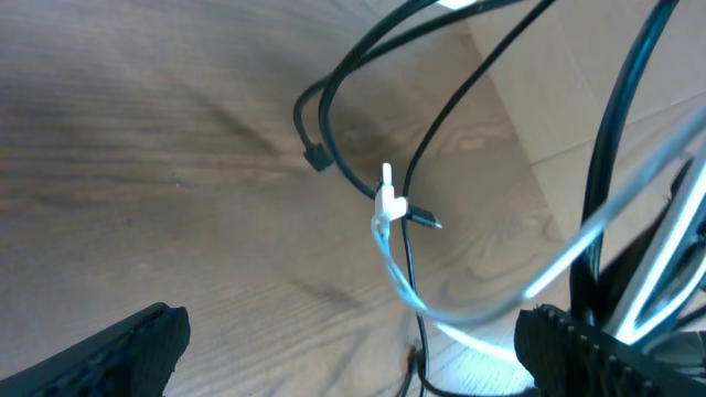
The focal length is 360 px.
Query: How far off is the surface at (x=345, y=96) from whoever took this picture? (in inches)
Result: 19.2 in
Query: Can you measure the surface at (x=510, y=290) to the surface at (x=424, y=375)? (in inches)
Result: 10.2 in
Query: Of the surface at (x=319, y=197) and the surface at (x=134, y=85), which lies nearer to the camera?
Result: The surface at (x=134, y=85)
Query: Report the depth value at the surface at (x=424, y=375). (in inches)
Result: 16.0 in
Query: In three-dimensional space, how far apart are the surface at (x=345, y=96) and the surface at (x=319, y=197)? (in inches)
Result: 6.6 in
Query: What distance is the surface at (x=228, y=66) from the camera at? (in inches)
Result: 15.0 in
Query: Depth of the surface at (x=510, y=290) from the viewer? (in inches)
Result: 23.2 in
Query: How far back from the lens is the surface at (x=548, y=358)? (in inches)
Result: 3.3 in
